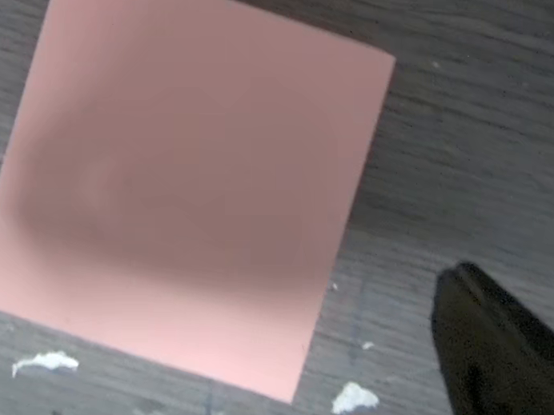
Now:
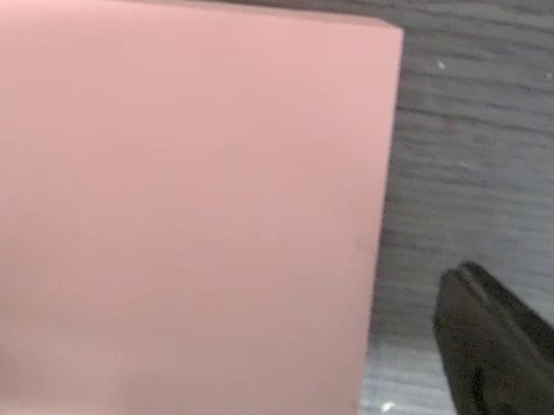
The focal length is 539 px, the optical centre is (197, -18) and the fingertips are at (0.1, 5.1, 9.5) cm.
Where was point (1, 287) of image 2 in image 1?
[48, 198]
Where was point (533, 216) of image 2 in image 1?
[503, 201]
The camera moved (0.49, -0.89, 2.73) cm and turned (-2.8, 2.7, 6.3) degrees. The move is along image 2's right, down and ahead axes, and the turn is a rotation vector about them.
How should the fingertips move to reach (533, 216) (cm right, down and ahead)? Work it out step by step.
In image 1: (503, 201)
Lens distortion: small
With the camera's turn undone = (503, 201) rotated by (2.8, -2.7, -6.3) degrees = (485, 134)
Disparity in y = 134 - 216 = -82 px
Pixels from centre = 134 - (-18) = 152 px
Depth = (focal length · move down - pixels from centre · move ahead) / disparity = (539 · (-0.89) - 152 · 2.73) / (-82) = (-479.71 - 414.96) / (-82) = -894.67 / (-82) = 10.9 cm
Right of the camera ≈ 6.8 cm
Down from the camera ≈ 4.4 cm
From the fingertips = (right, down, depth) - fingertips = (6.8, 4.4, 10.9) - (0.1, 5.1, 9.5) = (6.7, -0.7, 1.4) cm
Would the fingertips close on that exact spot? no
